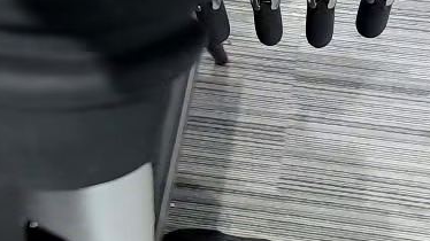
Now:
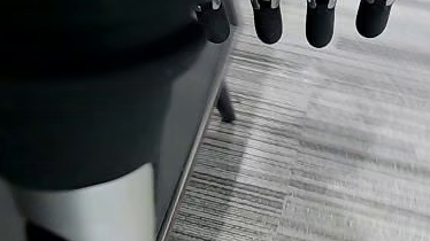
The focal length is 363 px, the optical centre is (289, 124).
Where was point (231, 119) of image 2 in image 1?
[224, 62]
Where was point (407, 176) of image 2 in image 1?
[402, 96]
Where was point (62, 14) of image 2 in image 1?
on the gripper
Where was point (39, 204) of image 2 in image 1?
on the gripper
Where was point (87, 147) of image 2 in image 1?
on the gripper
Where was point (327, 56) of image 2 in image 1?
out of view
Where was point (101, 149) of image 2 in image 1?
on the gripper
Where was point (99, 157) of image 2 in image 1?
on the gripper
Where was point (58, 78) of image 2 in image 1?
on the gripper
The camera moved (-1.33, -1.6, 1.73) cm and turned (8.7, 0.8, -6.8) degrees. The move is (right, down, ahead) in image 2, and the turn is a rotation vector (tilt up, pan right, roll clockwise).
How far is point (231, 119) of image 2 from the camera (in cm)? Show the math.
In image 1: (224, 62)
Lens distortion: small
Corrected for the turn = (224, 62) rotated by (-8.7, -0.8, 6.8) degrees = (224, 110)
Parallax in y = 110 − 119 = -9 px, too small to triangulate
Depth ≈ 60.9 cm
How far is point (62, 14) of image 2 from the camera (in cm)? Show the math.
In image 1: it moves with the camera, so can't triangulate
Depth ≈ 5.0 cm
